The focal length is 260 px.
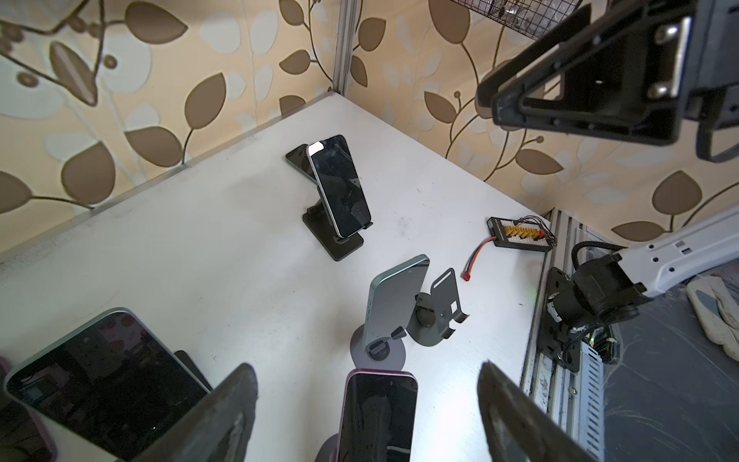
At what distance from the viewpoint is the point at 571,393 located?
0.412 meters

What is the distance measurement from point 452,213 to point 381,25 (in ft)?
1.677

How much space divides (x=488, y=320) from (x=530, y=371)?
3.63 inches

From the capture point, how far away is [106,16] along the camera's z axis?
341 millimetres

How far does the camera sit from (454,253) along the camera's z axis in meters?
0.530

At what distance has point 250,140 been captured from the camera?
23.23 inches

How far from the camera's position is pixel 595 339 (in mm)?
480

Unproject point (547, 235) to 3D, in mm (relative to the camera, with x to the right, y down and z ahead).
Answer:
(416, 13, 598)

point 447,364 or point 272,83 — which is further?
point 272,83

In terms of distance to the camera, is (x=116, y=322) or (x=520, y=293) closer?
(x=116, y=322)

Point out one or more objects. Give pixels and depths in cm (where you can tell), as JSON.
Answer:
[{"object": "purple-edged phone", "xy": [377, 416], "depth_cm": 24.0}, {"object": "rectangular stand", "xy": [336, 243]}]

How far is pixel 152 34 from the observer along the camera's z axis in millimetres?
390

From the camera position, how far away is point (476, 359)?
41.5 cm

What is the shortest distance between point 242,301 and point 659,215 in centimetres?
88.7

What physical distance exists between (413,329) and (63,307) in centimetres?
48.3

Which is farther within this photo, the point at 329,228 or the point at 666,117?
the point at 329,228

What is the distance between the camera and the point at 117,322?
20.1cm

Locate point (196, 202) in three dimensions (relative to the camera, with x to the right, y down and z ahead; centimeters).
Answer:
(-31.4, -4.5, 46.8)
